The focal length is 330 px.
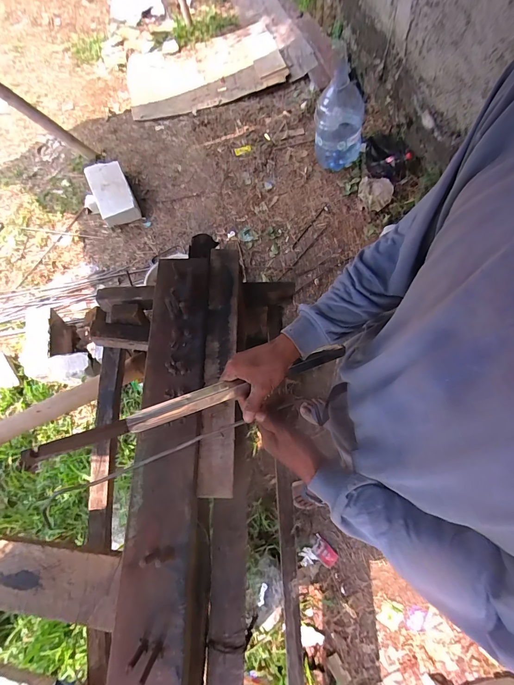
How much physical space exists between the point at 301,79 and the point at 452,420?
2372 mm

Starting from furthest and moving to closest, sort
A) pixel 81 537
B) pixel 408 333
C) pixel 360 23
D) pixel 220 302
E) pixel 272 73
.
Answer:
pixel 272 73 > pixel 360 23 > pixel 81 537 > pixel 220 302 > pixel 408 333

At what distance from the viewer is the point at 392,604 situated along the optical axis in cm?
113.1

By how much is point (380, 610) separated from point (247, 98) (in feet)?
8.687

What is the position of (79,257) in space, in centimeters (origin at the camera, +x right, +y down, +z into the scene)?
(-94.7, -45.6, 173.6)

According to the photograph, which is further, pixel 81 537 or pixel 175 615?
pixel 81 537

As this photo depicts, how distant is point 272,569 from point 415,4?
2.199 m

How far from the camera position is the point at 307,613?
3.707 feet

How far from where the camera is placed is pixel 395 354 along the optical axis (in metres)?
0.344

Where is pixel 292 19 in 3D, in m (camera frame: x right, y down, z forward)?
(0.225, -2.056, 2.068)

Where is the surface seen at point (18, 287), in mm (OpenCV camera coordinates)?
(-1251, -288, 1708)

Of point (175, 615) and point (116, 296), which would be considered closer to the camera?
point (175, 615)

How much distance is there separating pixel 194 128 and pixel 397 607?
8.362ft

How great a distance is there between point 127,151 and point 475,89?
5.748ft

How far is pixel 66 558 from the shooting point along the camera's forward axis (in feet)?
1.742

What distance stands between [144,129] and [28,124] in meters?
0.754

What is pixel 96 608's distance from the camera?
493 mm

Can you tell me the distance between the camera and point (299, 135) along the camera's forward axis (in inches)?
74.35

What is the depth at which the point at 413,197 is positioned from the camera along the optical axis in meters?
1.520

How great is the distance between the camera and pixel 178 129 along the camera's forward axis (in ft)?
6.661

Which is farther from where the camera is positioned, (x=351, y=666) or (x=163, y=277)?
(x=351, y=666)

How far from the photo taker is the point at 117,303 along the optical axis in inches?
28.10

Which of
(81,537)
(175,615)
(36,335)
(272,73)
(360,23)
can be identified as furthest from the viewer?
(272,73)
